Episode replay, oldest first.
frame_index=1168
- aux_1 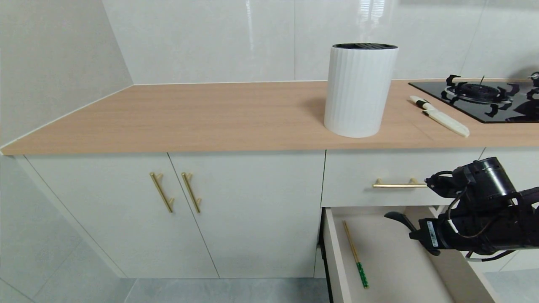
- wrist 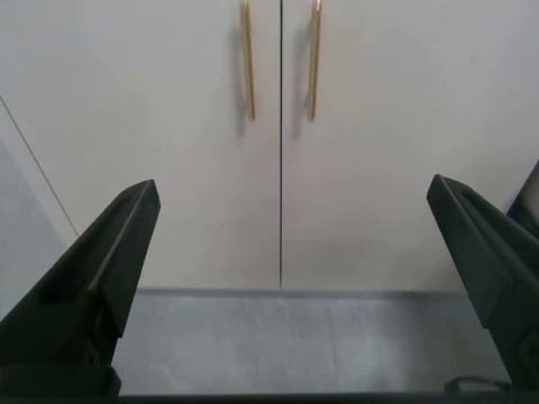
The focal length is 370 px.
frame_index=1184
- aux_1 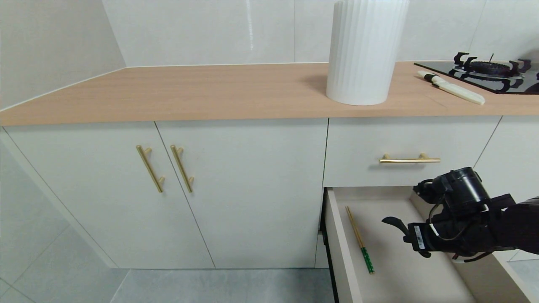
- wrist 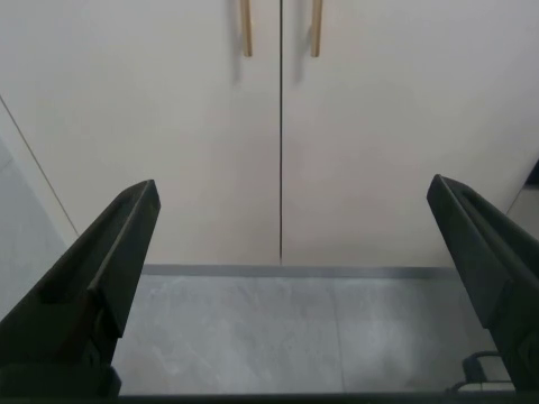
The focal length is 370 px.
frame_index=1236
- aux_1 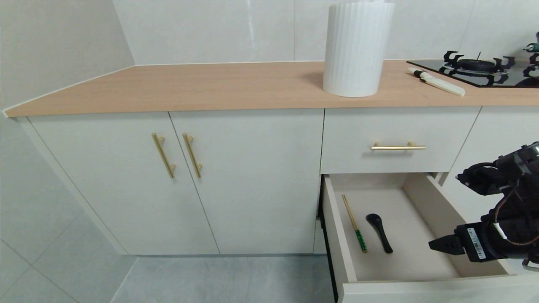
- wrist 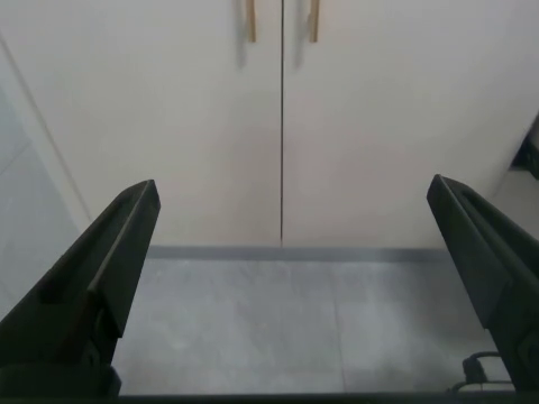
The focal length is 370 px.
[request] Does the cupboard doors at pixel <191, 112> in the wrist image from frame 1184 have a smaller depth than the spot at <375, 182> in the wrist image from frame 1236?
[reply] Yes
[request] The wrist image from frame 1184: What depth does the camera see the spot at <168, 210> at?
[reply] 68.4 cm
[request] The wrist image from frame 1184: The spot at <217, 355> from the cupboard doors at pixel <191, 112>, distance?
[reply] 52.5 cm
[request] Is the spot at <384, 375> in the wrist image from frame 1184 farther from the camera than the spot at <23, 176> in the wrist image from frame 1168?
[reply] Yes
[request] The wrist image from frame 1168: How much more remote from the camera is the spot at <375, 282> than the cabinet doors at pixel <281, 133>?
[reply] 28.3 cm
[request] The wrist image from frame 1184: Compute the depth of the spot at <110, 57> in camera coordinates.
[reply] 48.4 cm
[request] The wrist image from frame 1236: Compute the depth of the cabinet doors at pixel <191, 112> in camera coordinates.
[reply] 60.5 cm
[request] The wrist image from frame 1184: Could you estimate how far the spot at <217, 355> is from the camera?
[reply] 78.7 cm
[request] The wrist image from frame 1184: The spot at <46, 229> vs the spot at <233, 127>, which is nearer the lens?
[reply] The spot at <233, 127>
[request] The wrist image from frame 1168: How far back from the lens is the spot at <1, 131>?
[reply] 56.1 cm
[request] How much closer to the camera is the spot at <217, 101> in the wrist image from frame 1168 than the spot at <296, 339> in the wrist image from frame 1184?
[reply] 28.3 cm
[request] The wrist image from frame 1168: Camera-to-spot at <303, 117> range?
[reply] 54.3 cm
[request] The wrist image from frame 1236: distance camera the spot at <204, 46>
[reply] 53.0 cm
